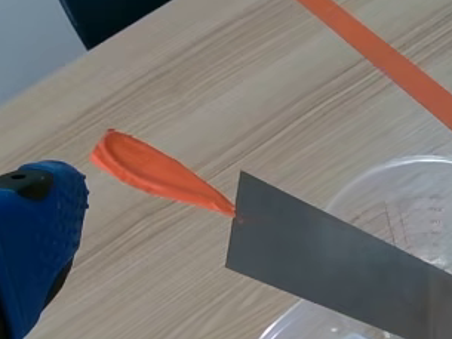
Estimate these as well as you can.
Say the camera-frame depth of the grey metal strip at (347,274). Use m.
The camera is 0.252 m from the grey metal strip at (347,274).
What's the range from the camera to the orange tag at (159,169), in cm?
Approximately 22.2 cm.
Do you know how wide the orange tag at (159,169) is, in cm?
Close to 1.6 cm.
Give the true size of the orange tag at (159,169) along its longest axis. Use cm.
I'd put the orange tag at (159,169) at 5.7 cm.
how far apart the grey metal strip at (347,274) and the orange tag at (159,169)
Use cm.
Close to 9.3 cm.
